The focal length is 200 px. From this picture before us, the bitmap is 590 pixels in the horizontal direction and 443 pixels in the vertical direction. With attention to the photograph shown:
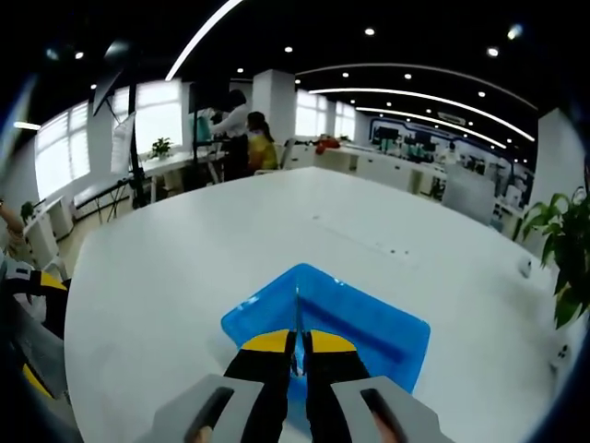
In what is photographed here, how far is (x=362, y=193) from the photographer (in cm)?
69.2

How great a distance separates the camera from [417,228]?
460 millimetres

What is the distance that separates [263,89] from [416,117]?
13.966 feet

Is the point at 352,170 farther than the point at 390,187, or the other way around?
the point at 352,170

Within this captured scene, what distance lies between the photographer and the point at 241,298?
243mm

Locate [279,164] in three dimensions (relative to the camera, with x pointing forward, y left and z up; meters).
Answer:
(2.035, 0.197, 0.775)

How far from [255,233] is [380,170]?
2406mm

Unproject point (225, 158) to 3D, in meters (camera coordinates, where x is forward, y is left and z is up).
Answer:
(2.042, 0.845, 0.901)

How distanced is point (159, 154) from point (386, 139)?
5.270m

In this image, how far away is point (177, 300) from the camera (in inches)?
8.83

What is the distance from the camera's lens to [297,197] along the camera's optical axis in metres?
0.596

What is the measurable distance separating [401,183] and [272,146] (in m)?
1.641

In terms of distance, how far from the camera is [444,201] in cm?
110.9

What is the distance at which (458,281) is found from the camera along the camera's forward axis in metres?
0.274

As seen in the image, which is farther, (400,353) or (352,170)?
(352,170)

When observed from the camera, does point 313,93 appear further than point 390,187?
Yes

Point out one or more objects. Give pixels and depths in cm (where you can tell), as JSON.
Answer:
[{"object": "tweezers", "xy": [297, 324]}, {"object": "container", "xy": [372, 326], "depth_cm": 18.7}]

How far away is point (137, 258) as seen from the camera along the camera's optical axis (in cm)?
28.8
